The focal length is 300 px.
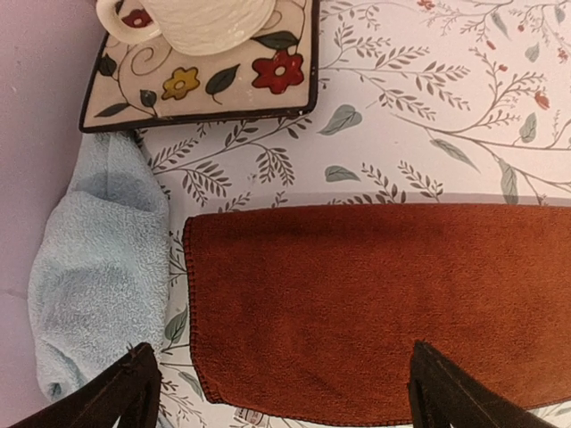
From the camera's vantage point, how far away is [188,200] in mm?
214

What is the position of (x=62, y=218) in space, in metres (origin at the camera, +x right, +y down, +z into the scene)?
(-0.174, 0.007, 0.197)

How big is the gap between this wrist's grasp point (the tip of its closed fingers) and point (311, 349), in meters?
0.094

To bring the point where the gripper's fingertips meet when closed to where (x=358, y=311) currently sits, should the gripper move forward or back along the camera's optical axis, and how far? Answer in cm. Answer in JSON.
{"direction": "forward", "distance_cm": 8.4}

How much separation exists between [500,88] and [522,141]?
0.045 meters

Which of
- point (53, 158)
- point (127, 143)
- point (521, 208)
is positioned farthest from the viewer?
point (53, 158)

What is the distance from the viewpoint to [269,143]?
8.22 inches

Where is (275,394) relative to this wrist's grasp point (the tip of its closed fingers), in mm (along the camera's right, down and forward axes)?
(-5, 70, 82)

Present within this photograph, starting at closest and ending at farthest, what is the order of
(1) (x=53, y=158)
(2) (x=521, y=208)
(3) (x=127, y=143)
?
(2) (x=521, y=208), (3) (x=127, y=143), (1) (x=53, y=158)

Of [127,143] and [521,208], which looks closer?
[521,208]

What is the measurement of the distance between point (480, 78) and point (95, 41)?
39.8 centimetres

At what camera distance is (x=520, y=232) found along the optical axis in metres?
0.161

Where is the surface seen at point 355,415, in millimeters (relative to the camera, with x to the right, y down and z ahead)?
(48, 135, 164)

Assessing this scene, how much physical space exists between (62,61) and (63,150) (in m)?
0.099

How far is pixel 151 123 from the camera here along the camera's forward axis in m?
0.209

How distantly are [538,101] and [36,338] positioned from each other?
44.4cm

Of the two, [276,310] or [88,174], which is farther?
[88,174]

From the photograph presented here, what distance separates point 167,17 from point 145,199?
0.132m

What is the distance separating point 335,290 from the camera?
18.2 centimetres

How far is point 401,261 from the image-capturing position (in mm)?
176

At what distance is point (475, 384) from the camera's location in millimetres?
61

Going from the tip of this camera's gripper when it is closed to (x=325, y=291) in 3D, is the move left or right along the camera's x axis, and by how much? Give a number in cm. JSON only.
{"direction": "right", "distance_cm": 2.6}

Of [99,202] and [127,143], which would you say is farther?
[127,143]

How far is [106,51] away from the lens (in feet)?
0.776

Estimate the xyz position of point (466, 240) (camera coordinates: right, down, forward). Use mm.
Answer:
(117, 20, 169)

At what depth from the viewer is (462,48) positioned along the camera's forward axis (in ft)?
0.629

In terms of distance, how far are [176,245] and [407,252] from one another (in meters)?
0.158
